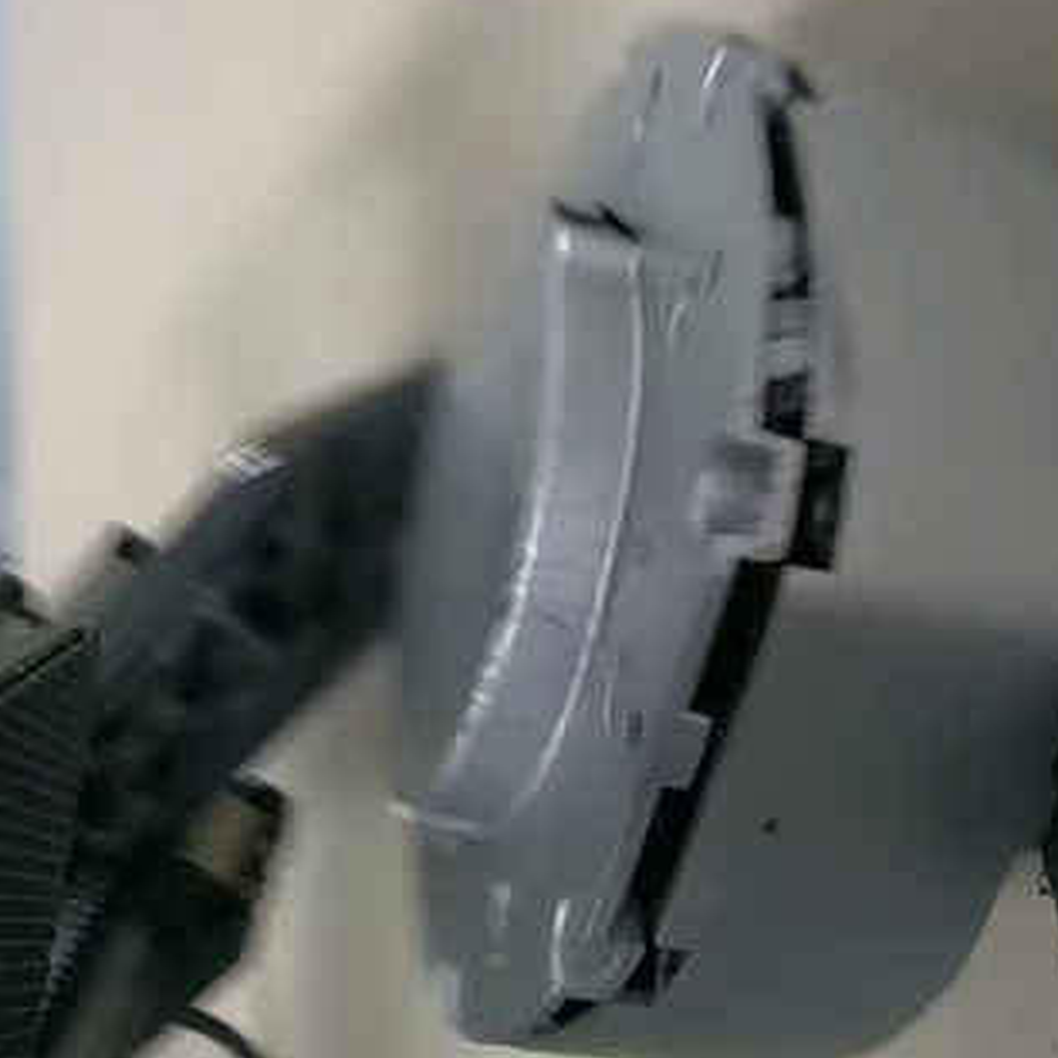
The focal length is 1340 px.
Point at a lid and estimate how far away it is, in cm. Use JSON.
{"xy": [556, 586], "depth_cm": 8.9}
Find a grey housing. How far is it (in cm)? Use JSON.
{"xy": [809, 559], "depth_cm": 7.9}
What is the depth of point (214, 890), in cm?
18.1
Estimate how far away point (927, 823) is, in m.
0.09
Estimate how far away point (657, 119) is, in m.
0.10
